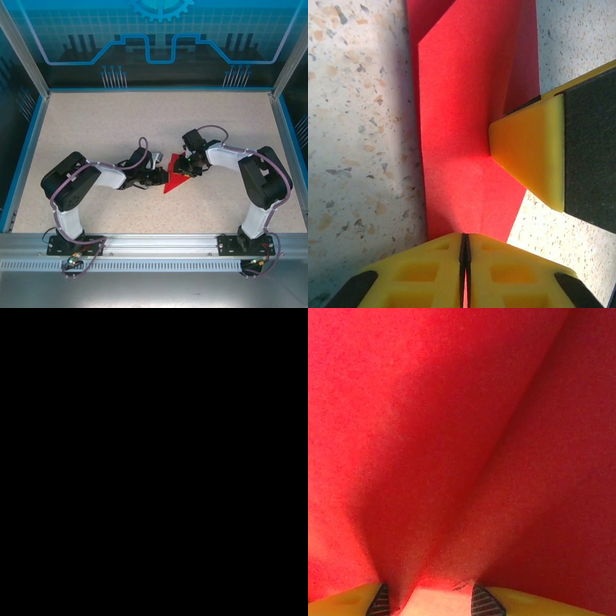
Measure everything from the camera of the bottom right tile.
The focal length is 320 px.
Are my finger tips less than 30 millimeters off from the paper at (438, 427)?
No
